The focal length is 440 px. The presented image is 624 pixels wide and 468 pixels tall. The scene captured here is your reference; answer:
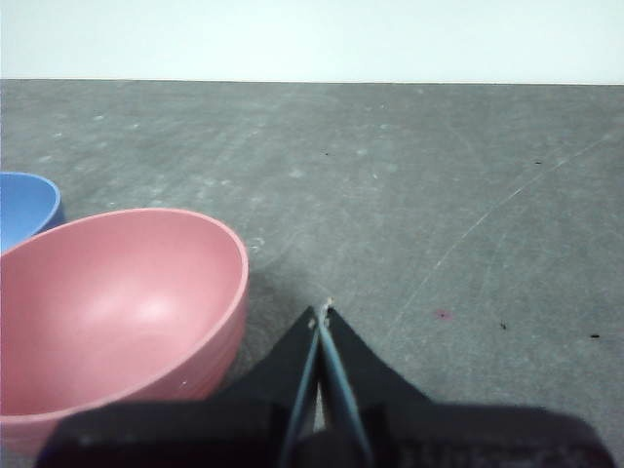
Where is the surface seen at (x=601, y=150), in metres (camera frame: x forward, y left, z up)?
(0.479, -0.305, 0.089)

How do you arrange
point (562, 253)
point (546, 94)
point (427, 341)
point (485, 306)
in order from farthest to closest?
point (546, 94), point (562, 253), point (485, 306), point (427, 341)

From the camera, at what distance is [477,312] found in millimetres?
293

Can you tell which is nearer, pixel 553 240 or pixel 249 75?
pixel 553 240

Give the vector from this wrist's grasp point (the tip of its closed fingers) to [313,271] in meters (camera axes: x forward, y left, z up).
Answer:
(0.204, 0.005, -0.004)

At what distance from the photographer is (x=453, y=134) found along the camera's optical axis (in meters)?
0.542

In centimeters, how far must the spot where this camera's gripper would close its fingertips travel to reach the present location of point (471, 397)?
15.0

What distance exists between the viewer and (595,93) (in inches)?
25.16

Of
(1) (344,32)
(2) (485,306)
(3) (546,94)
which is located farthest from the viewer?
(1) (344,32)

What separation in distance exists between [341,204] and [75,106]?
0.544m

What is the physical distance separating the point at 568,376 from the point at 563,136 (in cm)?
35.9

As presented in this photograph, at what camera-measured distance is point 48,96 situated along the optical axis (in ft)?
2.548

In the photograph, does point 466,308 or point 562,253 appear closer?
point 466,308

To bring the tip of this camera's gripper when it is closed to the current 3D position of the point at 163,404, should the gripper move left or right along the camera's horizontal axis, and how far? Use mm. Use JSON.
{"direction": "left", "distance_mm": 20}

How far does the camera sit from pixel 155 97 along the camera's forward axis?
0.738m

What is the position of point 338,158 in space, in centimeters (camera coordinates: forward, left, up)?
(50.4, -2.2, 8.5)

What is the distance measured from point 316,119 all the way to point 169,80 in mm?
373

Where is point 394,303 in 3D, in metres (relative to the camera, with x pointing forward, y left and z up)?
(0.304, -0.052, -0.049)

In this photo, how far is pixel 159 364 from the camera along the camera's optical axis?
0.869ft

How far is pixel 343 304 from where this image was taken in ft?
1.005

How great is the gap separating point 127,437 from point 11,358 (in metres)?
0.236

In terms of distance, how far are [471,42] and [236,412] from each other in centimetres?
74.7

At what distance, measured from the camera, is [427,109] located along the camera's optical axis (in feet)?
2.027

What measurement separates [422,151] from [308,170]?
135 mm

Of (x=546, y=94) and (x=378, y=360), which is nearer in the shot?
(x=378, y=360)

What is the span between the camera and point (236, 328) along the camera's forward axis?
0.203 m

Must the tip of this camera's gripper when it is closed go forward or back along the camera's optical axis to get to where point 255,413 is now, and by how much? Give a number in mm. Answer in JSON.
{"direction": "back", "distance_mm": 77}
